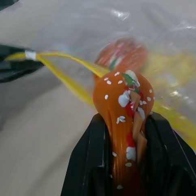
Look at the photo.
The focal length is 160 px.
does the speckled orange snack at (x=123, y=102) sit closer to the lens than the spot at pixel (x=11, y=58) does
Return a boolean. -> true
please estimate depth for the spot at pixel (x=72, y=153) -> 0.063 meters
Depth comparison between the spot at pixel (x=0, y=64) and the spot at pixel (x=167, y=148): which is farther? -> the spot at pixel (x=0, y=64)
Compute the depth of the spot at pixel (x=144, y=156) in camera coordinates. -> 0.064 meters
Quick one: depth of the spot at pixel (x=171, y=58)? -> 0.184 meters
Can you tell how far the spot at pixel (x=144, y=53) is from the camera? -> 0.193 meters
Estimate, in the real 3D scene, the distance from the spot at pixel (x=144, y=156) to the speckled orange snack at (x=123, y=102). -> 0.024 meters
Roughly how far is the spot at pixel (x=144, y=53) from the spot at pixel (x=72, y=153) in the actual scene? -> 0.165 meters
